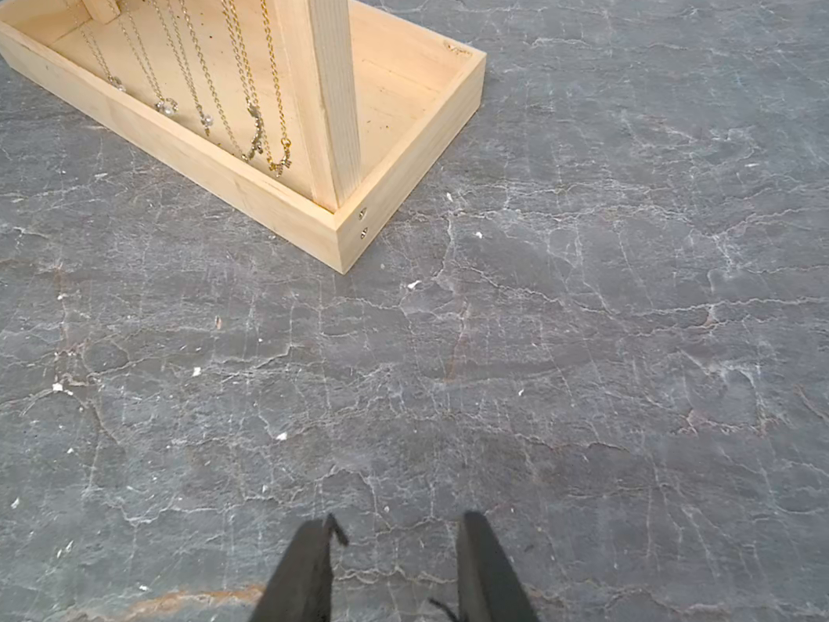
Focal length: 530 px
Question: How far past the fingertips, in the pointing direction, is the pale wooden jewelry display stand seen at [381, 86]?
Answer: About 12.3 in.

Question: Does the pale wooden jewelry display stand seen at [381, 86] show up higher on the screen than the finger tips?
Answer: Yes.

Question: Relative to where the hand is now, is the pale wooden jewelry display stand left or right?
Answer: Pretty sure it's left.

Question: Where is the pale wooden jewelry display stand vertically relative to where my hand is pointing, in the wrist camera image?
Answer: Target offset 1.1 in up.

